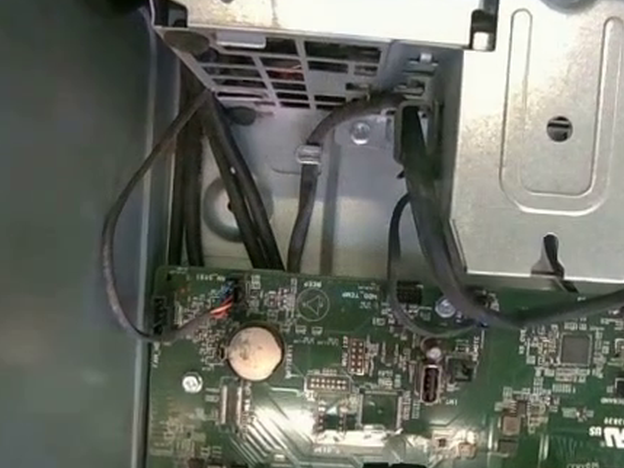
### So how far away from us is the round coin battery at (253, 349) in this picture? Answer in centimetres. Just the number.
21.5

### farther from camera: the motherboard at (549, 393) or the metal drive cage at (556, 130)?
motherboard

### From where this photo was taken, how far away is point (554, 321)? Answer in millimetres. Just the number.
205

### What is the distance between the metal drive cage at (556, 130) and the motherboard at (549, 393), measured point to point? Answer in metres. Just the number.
0.124

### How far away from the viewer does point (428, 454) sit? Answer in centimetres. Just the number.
21.8

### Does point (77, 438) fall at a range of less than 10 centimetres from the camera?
No.

